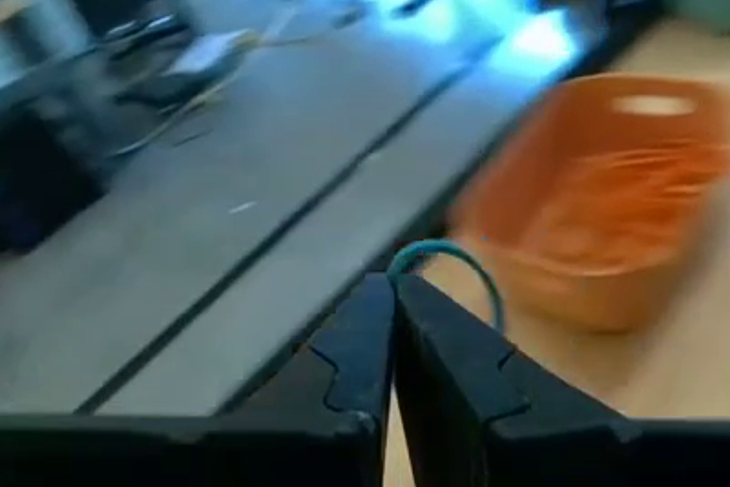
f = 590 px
Q: What width must the gripper clear to close on the orange basket near (581, 210)?
A: 0.109 m
Q: Depth reading at the orange basket near (581, 210)?
A: 0.346 m
